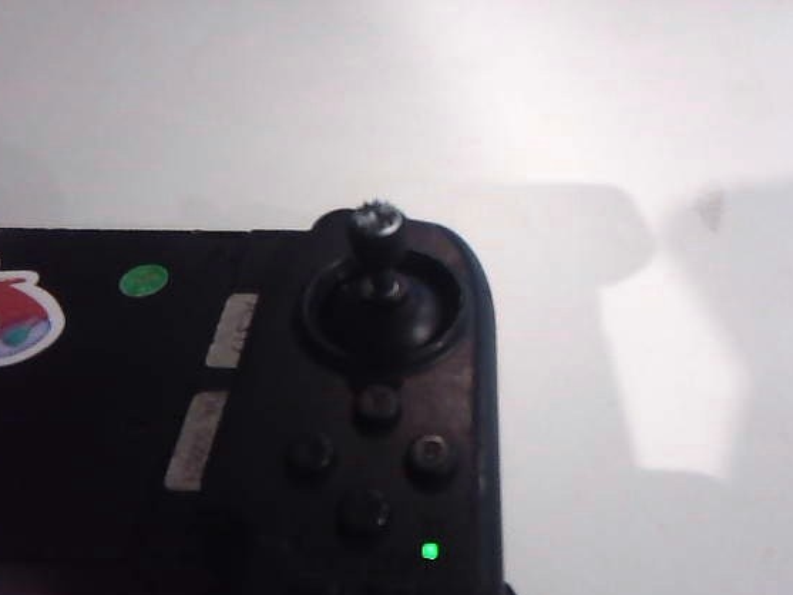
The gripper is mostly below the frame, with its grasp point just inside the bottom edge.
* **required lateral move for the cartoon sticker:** left
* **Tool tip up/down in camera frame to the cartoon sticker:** up
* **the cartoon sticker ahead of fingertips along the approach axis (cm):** 5.2
